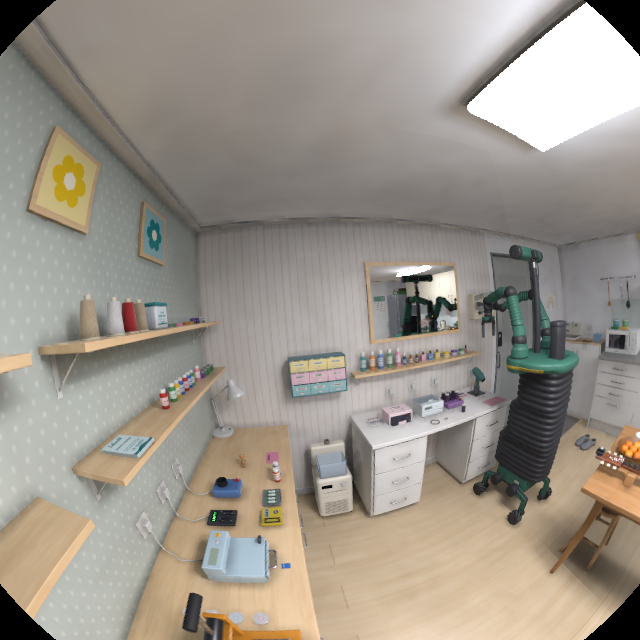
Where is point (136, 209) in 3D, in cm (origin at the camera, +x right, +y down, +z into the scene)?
(-79.6, -47.9, 80.6)

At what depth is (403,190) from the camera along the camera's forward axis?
1.31 m

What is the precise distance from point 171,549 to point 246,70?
5.316 feet

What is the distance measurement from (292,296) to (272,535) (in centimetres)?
148.9

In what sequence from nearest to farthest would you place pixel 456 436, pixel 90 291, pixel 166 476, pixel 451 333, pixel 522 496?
pixel 90 291
pixel 166 476
pixel 522 496
pixel 456 436
pixel 451 333

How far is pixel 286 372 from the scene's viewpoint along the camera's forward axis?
1.81 meters

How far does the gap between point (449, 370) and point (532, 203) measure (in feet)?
5.25

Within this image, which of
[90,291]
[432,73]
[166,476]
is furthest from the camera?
[166,476]

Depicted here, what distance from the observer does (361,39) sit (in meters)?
0.33

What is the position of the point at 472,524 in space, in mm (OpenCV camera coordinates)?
(1110, 1488, 1140)

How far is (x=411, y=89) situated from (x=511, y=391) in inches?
123.35

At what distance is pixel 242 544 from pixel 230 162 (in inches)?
60.06

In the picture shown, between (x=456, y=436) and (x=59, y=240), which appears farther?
(x=456, y=436)

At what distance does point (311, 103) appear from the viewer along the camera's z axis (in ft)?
1.97

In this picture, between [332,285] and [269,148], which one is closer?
[269,148]

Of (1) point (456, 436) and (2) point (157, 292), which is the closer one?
(2) point (157, 292)

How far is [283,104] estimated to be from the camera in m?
0.59

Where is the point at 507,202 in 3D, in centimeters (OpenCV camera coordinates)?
(135.5, -84.9, 131.0)

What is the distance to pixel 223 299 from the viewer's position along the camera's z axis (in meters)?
1.72

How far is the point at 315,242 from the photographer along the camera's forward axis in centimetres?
181.3

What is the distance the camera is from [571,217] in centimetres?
128.7

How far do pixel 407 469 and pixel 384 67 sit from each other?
6.838ft

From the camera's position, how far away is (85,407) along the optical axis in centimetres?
46.3
